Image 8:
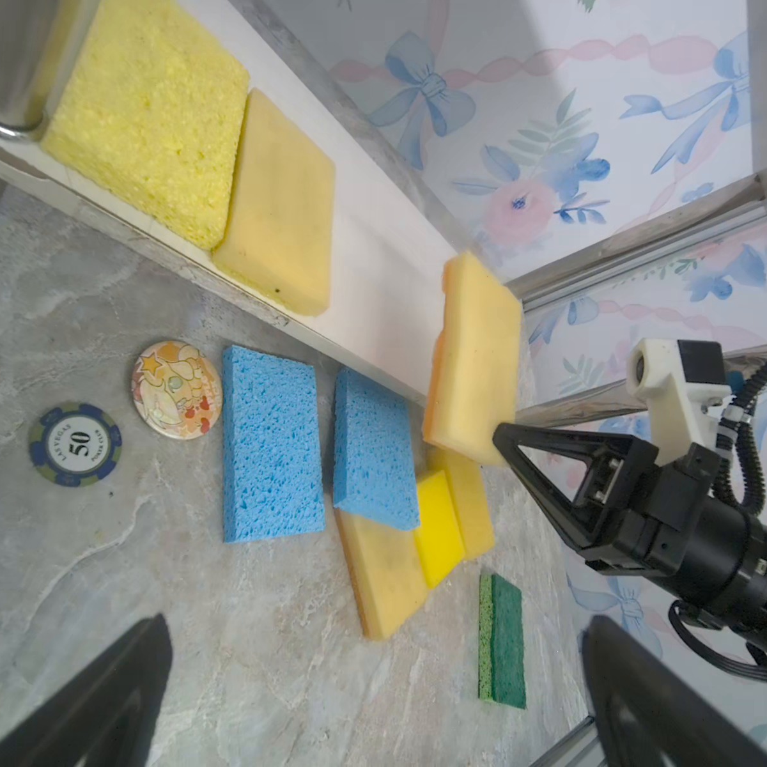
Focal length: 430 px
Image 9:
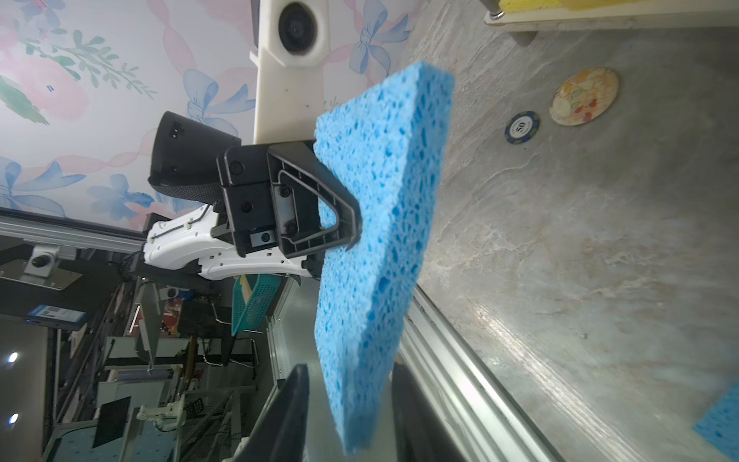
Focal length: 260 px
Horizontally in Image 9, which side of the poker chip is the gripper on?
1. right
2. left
2. left
